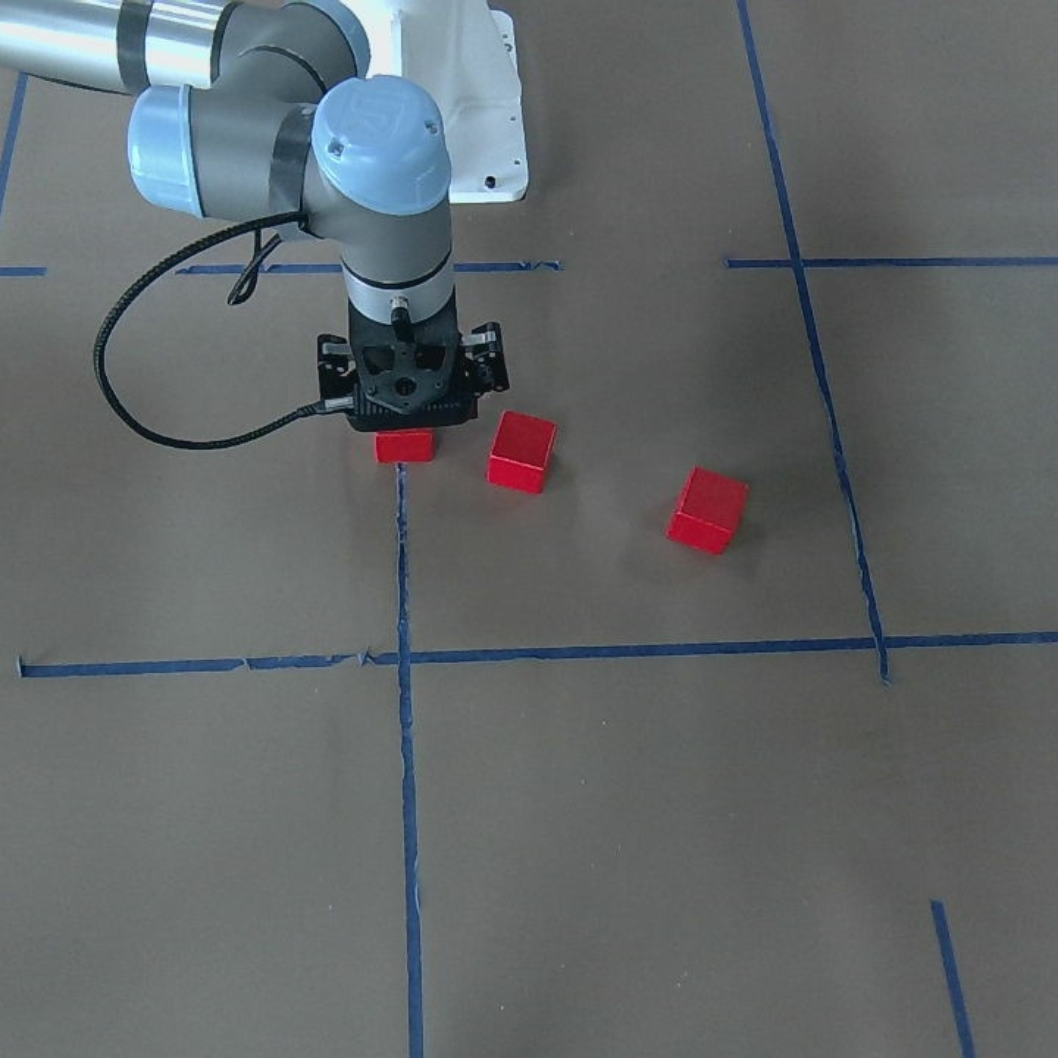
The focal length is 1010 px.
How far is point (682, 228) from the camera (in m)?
1.031
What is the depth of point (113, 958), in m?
0.736
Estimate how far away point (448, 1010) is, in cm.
72.7
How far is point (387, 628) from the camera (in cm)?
84.5
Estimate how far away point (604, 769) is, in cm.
80.7
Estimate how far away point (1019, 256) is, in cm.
103.2
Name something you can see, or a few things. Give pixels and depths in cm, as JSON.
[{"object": "torn horizontal blue tape", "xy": [132, 667], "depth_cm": 82.1}]
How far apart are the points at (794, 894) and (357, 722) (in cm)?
36.1
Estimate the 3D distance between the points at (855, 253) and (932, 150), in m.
0.173
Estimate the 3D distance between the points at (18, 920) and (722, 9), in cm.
116.0
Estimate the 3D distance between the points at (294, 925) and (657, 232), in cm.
72.6
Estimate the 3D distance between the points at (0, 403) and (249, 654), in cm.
33.7
